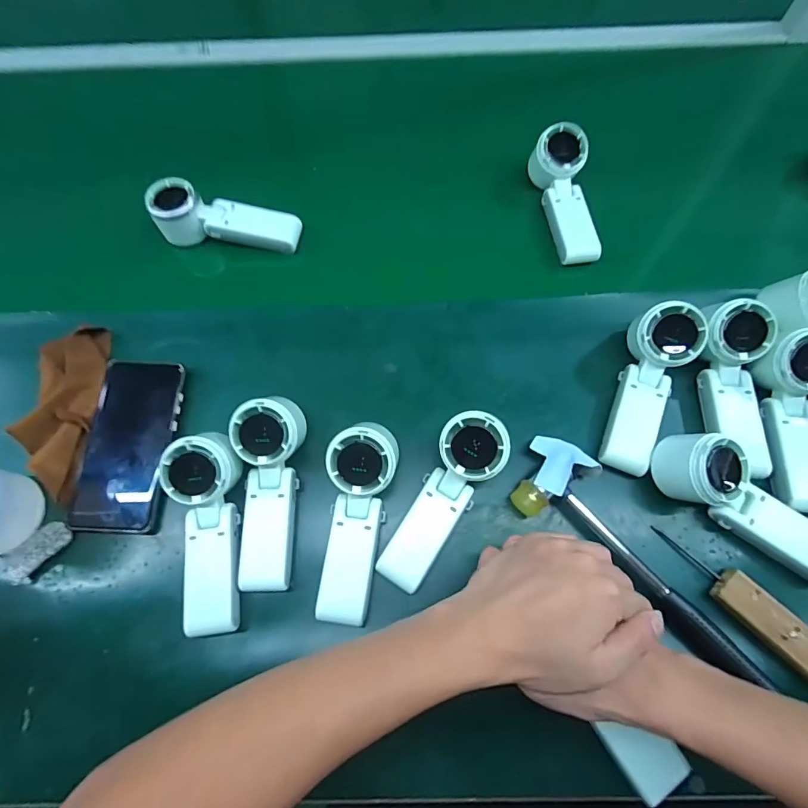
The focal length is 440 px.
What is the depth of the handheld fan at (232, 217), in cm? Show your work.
Edge pixels: (143, 199), (297, 248)
Real span parallel to the image plane ≈ 18.5 cm
Apparent span = √((297 - 143)² + (248 - 199)²) = 162 px
Depth = focal length · real span / apparent span = 440 · 18.5 / 162 = 50.2 cm
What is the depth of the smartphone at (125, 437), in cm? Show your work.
Edge pixels: (146, 362), (108, 532)
Real span parallel to the image plane ≈ 16.5 cm
Apparent span = √((146 - 108)² + (532 - 362)²) = 174 px
Depth = focal length · real span / apparent span = 440 · 16.5 / 174 = 41.7 cm
